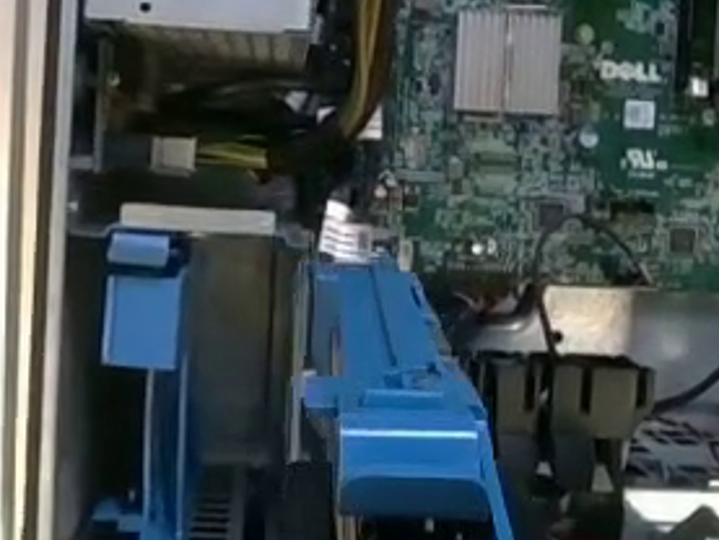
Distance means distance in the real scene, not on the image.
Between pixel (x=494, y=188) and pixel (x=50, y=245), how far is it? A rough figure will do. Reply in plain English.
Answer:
Around 0.22m, point to point.
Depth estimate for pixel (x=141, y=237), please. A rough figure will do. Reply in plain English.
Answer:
Depth: 0.29m.
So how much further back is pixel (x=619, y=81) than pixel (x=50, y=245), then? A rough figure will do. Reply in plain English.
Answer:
0.16m.
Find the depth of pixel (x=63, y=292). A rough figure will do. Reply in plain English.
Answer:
Roughly 0.28m.
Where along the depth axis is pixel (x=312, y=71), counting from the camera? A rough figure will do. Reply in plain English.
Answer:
Around 0.37m.
